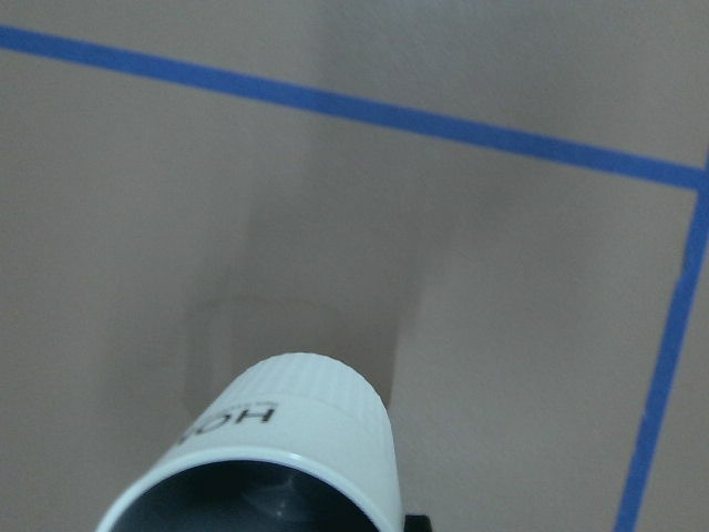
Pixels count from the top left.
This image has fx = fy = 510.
**Tell me how far into the scene the surface at (81, 481) sits, measured from the camera.**
25.8 cm

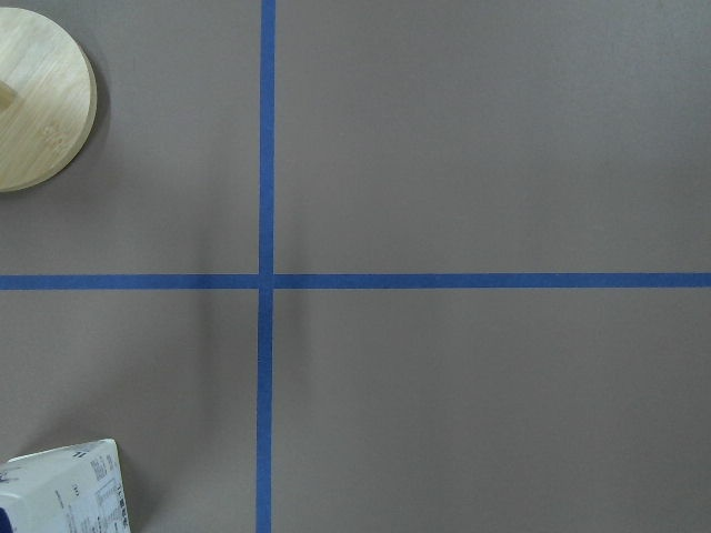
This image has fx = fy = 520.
**Tell me how far into the scene the surface at (140, 203) sits, measured from the camera.**
35.5 cm

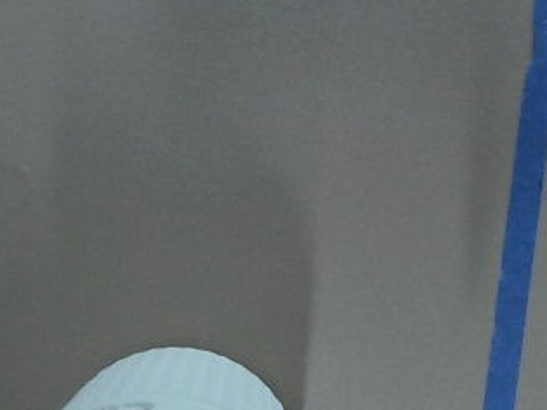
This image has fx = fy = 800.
**Tell me how far into the scene the surface at (372, 73) sits, measured from the camera.**
22.0 cm

